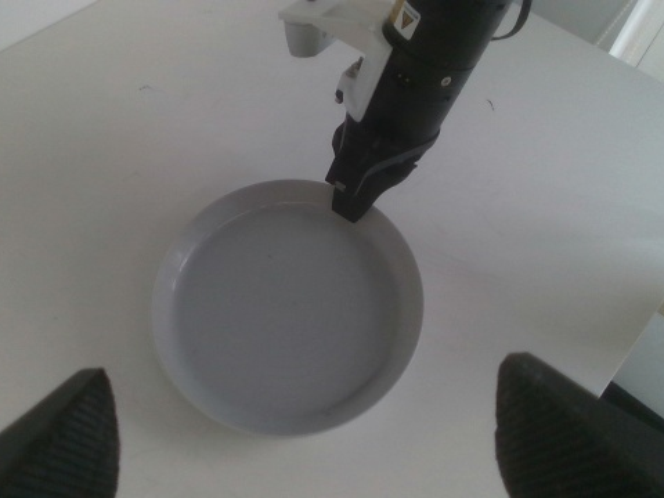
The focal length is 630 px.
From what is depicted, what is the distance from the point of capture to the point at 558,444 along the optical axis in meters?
0.097

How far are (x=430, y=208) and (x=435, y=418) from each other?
0.623ft

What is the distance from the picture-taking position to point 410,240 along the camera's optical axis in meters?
0.531

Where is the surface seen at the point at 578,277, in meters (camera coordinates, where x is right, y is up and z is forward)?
(0.199, -0.023, 0.524)

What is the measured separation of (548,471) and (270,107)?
0.565 meters

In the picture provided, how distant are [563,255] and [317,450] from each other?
26.6 centimetres

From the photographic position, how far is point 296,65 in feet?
2.194

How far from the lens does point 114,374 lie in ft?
1.436

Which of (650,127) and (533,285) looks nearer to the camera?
(533,285)

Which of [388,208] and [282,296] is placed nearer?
[282,296]

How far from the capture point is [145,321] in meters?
0.470

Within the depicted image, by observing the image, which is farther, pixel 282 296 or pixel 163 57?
pixel 163 57

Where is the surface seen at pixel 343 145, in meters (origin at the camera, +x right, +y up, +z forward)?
(0.007, 0.064, 0.388)

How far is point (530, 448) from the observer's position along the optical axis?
107 mm

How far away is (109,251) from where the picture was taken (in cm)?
50.7

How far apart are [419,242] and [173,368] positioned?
23.2cm

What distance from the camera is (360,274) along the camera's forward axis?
477 millimetres
